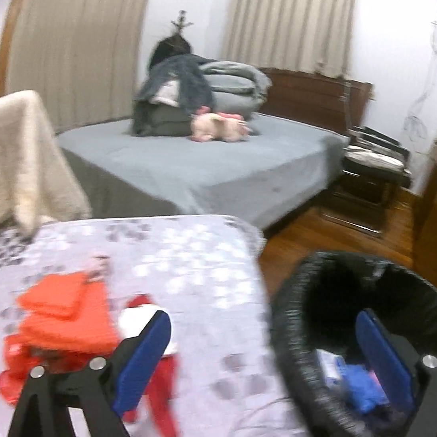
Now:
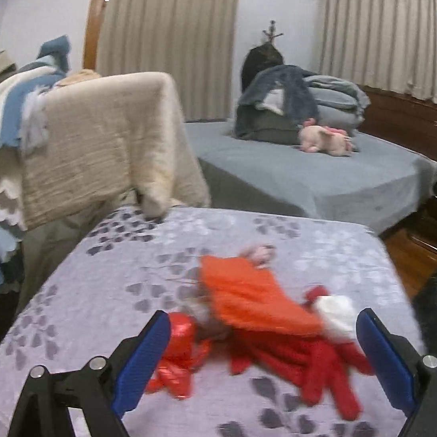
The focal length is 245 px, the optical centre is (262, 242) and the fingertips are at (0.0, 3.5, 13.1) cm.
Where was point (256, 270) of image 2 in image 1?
[84, 285]
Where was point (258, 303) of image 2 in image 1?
[65, 322]
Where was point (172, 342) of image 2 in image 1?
[9, 362]
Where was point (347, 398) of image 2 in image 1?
[166, 417]
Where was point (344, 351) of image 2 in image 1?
[162, 367]
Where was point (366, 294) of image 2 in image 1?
[205, 297]
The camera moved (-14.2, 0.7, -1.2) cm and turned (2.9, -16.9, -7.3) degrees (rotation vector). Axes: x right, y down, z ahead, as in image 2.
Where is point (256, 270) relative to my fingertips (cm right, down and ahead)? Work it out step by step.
Match in image 1: (84, 285)
Lens distortion: too large to triangulate
Depth ≈ 30.9 cm
Right of the camera = (x - centre x) × depth / focal length = (256 - 262) × 30.9 / 245 = -0.8 cm
Down from the camera = (y - centre y) × depth / focal length = (270 - 242) × 30.9 / 245 = 3.5 cm
From the fingertips = (right, down, depth) - fingertips = (-0.8, 3.5, 30.9) - (0.0, 3.5, 13.1) = (-0.8, 0.0, 17.8) cm
Would closing now pinch that exact spot? no
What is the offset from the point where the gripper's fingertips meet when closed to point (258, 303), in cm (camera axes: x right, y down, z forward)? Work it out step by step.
Match in image 1: (65, 322)
Lens distortion: too large to triangulate
Depth ≈ 22.3 cm
Right of the camera ≈ -0.4 cm
Down from the camera ≈ 5.7 cm
From the fingertips = (right, down, depth) - fingertips = (-0.4, 5.7, 22.3) - (0.0, 3.5, 13.1) = (-0.4, 2.2, 9.2) cm
Would closing now pinch that exact spot? no
